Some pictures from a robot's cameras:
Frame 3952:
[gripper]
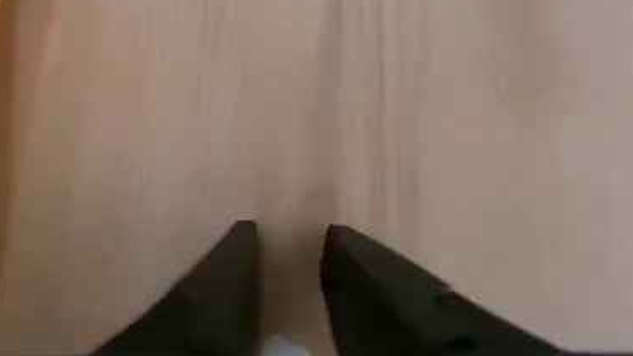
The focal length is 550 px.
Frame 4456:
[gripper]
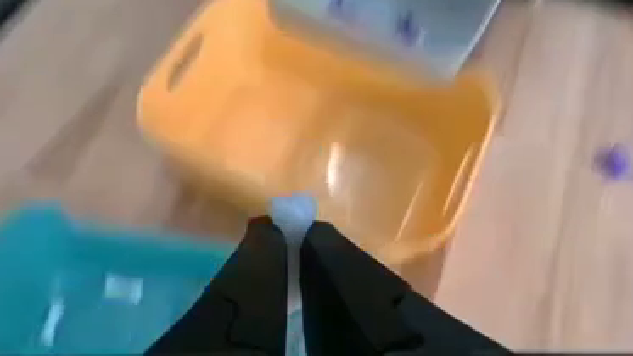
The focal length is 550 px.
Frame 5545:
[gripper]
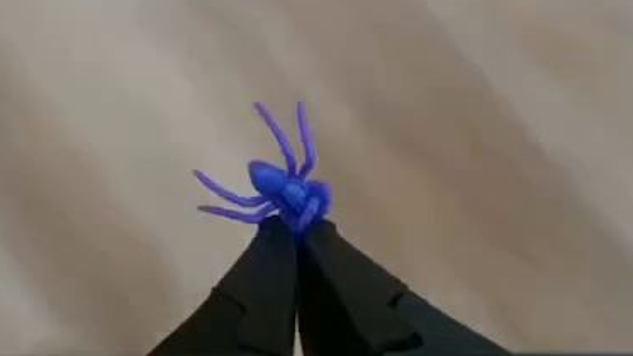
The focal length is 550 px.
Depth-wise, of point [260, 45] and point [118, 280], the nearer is point [260, 45].
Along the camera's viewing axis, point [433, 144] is 151 millimetres out.
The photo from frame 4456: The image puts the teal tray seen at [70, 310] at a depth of 342 millimetres.
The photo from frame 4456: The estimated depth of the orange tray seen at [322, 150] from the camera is 414 millimetres.
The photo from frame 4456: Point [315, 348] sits 89 millimetres from the camera.
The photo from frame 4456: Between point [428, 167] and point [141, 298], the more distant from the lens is point [428, 167].
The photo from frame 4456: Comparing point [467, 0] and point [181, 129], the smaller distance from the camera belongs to point [181, 129].
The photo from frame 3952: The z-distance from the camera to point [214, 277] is 76 millimetres.
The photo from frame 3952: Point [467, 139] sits 114 millimetres from the camera.
